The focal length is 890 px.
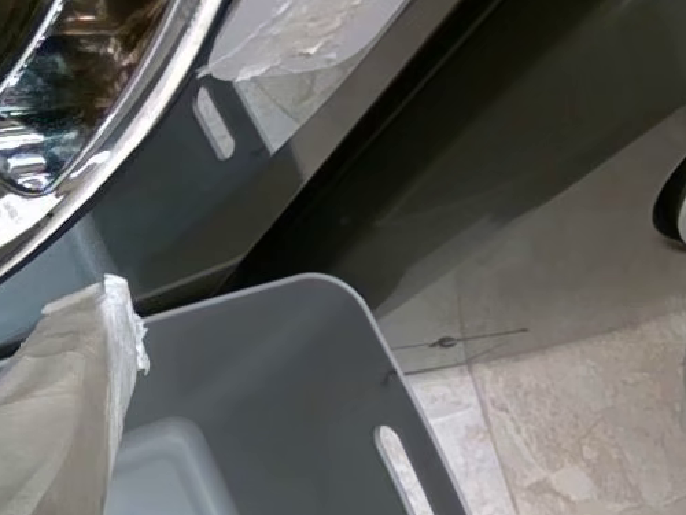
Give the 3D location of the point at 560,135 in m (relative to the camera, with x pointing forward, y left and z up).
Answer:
(0.365, -0.087, 0.048)

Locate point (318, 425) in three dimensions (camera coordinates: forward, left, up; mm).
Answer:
(520, 14, -100)

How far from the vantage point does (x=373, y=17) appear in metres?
0.202

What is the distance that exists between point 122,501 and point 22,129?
0.494 m

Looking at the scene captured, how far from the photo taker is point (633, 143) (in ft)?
1.224

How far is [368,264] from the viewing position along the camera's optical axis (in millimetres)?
468

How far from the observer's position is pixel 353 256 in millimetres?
461

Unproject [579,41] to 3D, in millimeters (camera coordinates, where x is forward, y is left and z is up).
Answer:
(314, -81, 72)

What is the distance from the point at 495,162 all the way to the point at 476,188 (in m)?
0.021

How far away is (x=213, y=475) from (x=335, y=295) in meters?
0.272

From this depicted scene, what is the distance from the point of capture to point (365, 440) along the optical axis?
0.483 m

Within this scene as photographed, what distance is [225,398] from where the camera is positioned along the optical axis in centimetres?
59.6

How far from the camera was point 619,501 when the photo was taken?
83.0 cm

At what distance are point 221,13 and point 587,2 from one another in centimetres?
17.3

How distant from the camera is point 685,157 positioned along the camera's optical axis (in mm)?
389

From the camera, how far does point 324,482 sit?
0.534 m
